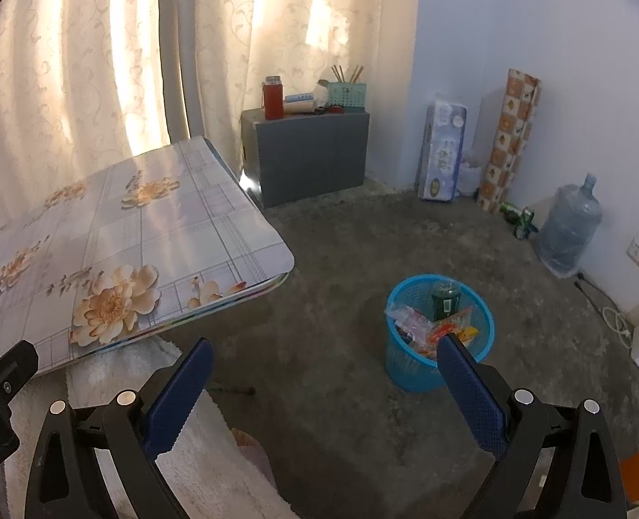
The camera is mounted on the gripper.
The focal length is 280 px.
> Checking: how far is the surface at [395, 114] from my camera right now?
119.1 cm
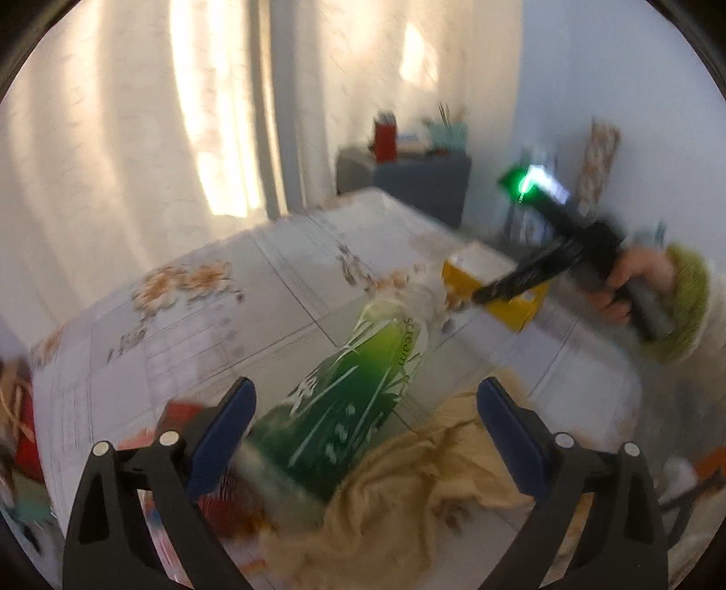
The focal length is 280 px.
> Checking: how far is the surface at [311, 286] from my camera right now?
32.2 cm
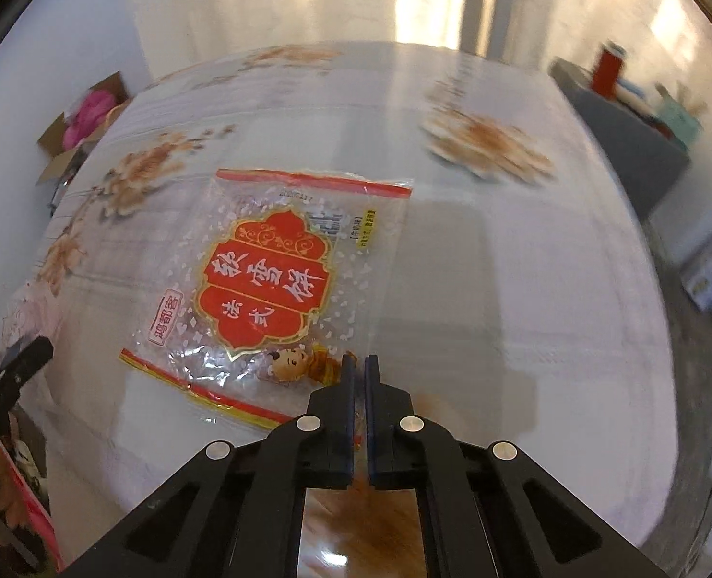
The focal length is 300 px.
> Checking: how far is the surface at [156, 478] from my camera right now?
11.5 cm
